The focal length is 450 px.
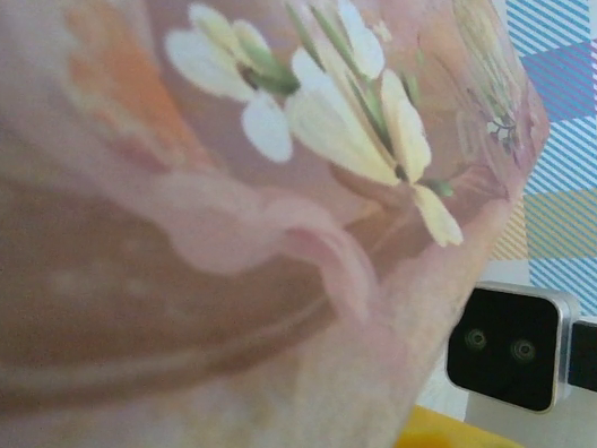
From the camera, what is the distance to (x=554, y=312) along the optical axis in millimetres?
150

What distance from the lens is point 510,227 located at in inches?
23.54

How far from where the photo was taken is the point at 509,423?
164 millimetres

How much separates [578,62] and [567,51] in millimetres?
20

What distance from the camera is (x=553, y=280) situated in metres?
0.578

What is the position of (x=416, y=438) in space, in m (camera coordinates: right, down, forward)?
(0.018, 0.033, 0.066)

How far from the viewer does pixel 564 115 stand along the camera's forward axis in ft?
1.794

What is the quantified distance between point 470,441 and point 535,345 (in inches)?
4.20

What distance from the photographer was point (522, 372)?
15.4 centimetres

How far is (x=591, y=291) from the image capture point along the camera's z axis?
1.821 ft

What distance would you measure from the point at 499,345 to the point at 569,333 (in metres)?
0.024

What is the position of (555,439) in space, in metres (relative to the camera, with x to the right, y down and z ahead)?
(0.092, 0.077, 0.153)

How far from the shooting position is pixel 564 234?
1.848 ft

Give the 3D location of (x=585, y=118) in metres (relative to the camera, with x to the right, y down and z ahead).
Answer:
(0.351, -0.130, 0.535)

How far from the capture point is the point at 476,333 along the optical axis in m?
0.169
